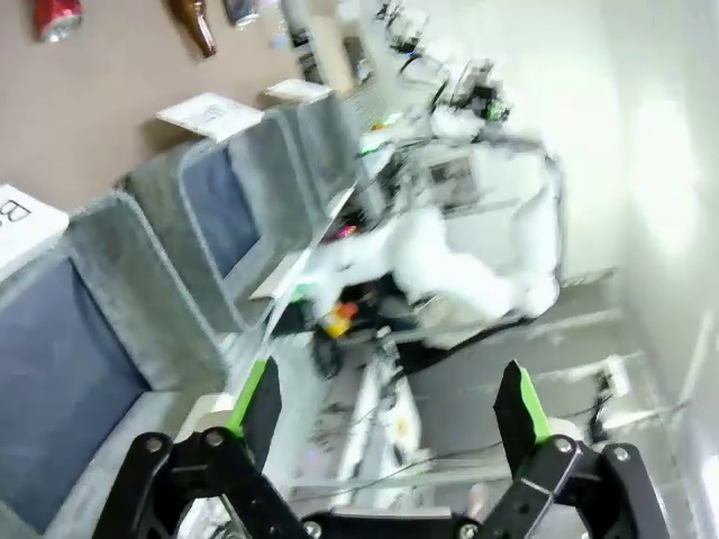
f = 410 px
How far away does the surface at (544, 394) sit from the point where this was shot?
Roughly 2.933 meters.
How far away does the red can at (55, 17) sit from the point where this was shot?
Roughly 0.267 meters.
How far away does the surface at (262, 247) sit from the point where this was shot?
Roughly 0.666 meters.
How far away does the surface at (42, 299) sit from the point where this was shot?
Roughly 0.292 meters.
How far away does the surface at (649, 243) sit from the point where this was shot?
Roughly 2.742 meters.
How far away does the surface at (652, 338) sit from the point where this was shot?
Roughly 2.851 meters.
